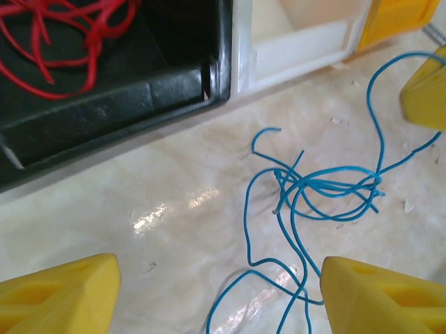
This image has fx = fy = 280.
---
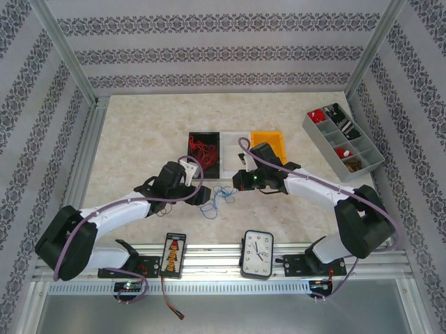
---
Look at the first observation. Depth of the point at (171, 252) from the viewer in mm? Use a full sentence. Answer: From the lens, the point at (171, 252) is about 152 mm away.
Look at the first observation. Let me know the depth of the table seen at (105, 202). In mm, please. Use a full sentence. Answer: The table seen at (105, 202) lies at roughly 146 mm from the camera.
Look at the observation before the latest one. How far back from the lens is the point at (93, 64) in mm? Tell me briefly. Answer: The point at (93, 64) sits 120 mm from the camera.
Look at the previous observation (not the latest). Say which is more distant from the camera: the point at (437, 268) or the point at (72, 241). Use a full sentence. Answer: Between the point at (437, 268) and the point at (72, 241), the one lying at greater depth is the point at (437, 268).
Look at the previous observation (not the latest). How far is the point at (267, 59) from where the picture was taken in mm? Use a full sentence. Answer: The z-distance from the camera to the point at (267, 59) is 156 mm.
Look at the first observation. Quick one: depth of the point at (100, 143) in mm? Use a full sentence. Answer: The camera is separated from the point at (100, 143) by 122 mm.
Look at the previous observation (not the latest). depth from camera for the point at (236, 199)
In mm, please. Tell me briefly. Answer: The point at (236, 199) sits 174 mm from the camera.
